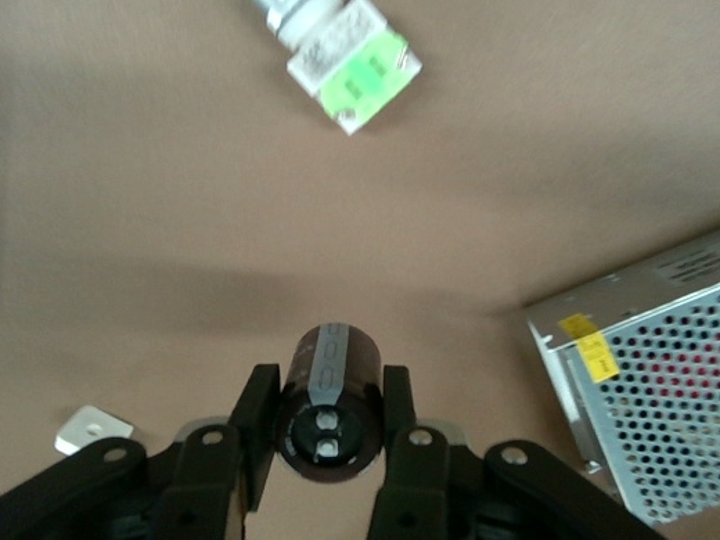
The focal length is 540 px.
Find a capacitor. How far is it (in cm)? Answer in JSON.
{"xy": [328, 425], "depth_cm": 13.3}
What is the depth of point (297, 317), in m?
0.246
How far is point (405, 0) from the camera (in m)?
0.212
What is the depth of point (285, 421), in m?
0.135
